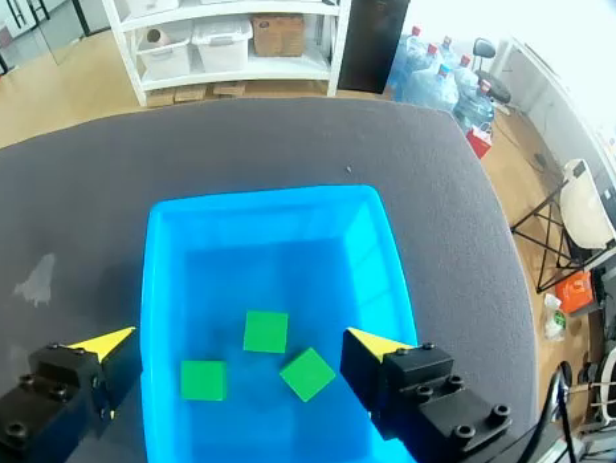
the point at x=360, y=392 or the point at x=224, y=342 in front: point at x=360, y=392
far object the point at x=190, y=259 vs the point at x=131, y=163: point at x=131, y=163
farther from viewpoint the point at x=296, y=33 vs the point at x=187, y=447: point at x=296, y=33
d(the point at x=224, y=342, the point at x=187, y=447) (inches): 3.9
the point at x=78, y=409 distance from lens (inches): 1.7
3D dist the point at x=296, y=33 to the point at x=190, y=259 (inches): 58.7
